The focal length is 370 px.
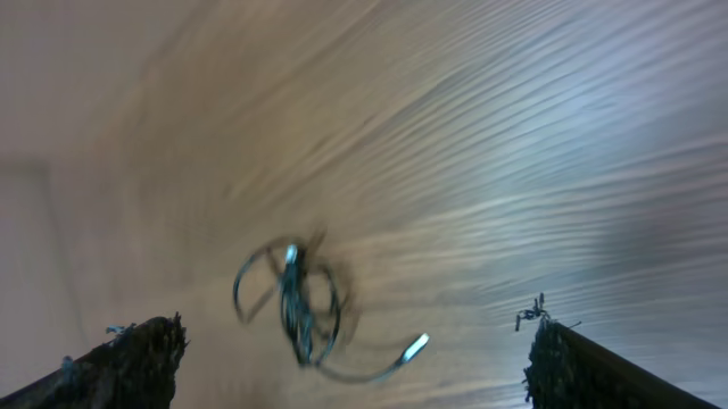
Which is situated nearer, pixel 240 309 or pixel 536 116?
pixel 536 116

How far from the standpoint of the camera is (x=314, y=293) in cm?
45.3

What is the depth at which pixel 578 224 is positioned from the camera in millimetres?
292

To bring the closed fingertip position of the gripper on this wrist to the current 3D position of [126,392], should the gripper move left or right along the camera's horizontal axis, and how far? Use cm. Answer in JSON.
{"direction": "left", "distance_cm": 4.7}

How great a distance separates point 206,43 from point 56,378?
21.61 inches

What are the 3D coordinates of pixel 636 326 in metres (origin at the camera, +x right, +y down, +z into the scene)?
(0.210, 0.094, 0.278)

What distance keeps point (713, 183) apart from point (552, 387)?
25.6 centimetres

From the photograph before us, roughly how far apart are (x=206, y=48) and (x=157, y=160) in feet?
0.71

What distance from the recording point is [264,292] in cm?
50.3

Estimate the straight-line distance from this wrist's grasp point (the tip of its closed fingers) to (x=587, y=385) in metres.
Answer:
0.05

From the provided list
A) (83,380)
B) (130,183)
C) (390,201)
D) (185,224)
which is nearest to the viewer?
(83,380)

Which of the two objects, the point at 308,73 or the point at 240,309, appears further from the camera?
the point at 240,309

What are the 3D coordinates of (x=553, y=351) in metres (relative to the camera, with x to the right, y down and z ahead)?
(0.046, 0.035, 0.086)

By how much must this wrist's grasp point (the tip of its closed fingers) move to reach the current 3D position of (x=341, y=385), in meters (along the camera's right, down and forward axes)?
(-0.022, 0.187, 0.351)

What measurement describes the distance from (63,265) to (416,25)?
3.267 ft

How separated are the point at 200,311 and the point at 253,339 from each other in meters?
0.12

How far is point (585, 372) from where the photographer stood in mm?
74

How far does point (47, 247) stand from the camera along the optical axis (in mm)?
871

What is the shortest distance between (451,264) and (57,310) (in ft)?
3.13

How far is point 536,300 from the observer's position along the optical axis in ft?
1.03

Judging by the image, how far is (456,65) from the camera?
0.33 metres

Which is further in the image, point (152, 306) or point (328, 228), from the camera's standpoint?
point (152, 306)

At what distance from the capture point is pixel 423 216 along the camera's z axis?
1.196 feet

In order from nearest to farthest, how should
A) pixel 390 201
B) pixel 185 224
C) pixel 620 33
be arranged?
pixel 620 33 < pixel 390 201 < pixel 185 224

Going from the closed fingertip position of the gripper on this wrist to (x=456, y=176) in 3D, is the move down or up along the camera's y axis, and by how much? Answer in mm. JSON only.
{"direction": "up", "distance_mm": 59}

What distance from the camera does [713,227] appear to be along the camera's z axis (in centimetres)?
24.8

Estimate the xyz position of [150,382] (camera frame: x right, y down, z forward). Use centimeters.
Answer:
(-4.7, 4.0, 8.1)
